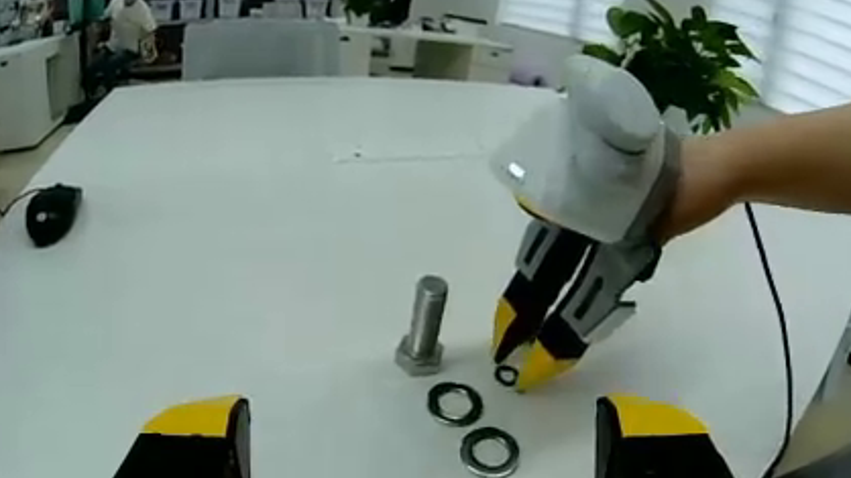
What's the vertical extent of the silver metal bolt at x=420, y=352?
6.6cm

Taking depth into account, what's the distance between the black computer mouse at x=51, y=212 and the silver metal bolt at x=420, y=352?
39.2cm

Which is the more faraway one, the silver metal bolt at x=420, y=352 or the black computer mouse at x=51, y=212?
the black computer mouse

